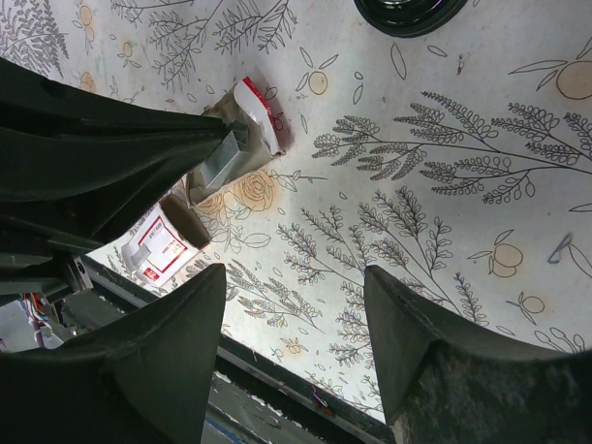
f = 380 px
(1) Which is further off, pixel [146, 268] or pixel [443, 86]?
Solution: pixel [146, 268]
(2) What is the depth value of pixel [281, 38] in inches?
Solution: 6.3
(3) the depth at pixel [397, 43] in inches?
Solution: 5.3
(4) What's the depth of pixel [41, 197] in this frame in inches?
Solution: 4.0
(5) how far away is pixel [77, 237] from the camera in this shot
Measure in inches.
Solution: 5.7
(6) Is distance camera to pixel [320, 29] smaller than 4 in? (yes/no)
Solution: no
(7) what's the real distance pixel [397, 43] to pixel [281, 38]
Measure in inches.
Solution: 2.0
